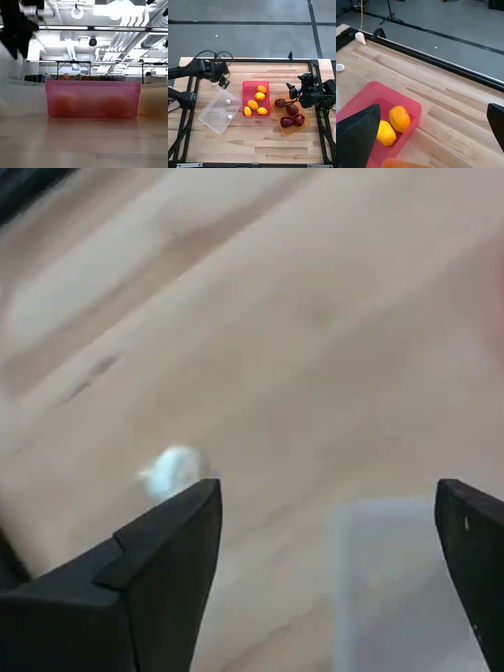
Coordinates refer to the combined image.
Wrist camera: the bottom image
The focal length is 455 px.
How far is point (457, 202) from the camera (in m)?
0.27
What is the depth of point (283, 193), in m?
0.28
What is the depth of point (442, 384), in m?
0.27
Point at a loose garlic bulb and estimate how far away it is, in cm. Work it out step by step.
Position in the image: (174, 468)
Endpoints: (142, 485), (203, 457)
Span in pixels = √((203 - 142)² + (485 - 457)²) = 67 px
Real span ≈ 4.3 cm
Distance = focal length · real span / span in pixels = 455 · 4.3 / 67 = 29.2 cm
